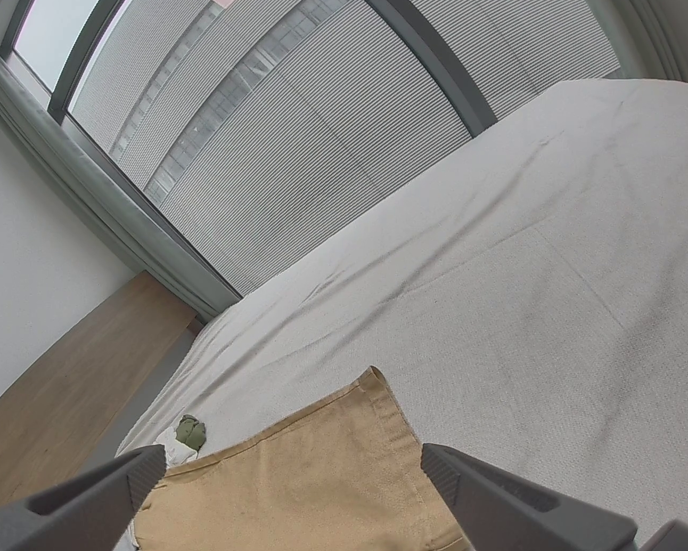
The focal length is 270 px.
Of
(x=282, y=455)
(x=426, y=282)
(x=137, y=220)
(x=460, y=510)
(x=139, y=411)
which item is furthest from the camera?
(x=137, y=220)

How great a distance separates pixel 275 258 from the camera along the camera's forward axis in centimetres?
136.6

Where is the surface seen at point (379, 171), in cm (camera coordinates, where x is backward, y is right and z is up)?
(-116.0, 15.7, 43.7)

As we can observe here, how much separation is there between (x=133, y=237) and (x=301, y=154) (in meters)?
0.91

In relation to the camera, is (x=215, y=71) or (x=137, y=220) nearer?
(x=215, y=71)

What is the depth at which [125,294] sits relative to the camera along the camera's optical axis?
1.08 meters

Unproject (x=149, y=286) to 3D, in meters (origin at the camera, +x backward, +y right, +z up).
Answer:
(-1.224, -1.013, -0.035)

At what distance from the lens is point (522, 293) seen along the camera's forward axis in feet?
0.94

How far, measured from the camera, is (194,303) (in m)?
1.33

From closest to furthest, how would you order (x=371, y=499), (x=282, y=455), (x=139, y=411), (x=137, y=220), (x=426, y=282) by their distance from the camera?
(x=371, y=499)
(x=282, y=455)
(x=426, y=282)
(x=139, y=411)
(x=137, y=220)

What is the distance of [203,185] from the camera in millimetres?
1217

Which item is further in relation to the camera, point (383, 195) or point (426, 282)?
point (383, 195)

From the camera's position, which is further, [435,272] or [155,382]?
[155,382]

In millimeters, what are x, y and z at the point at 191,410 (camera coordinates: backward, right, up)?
(-585, -385, -346)

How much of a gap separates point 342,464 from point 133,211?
1.41 metres

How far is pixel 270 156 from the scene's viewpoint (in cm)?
115.4

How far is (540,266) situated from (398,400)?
224 mm

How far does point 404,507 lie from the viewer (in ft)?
0.58

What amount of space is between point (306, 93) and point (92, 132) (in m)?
1.22

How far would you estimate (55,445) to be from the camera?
0.50m

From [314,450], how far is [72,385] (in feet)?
3.52

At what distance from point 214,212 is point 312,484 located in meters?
1.32

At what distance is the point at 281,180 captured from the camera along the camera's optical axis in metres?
1.20
